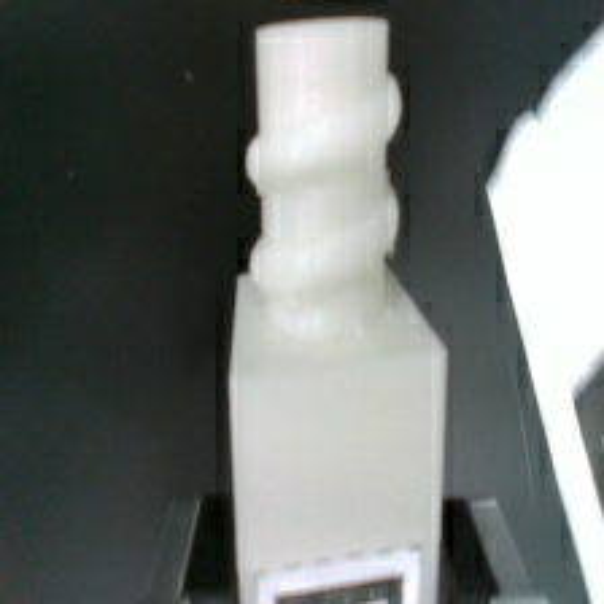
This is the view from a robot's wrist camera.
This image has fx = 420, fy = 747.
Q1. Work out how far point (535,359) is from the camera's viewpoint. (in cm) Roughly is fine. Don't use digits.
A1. Thirteen centimetres

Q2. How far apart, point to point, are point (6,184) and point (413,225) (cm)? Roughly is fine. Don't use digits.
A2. Nine centimetres

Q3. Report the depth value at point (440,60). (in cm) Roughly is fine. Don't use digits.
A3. Eleven centimetres

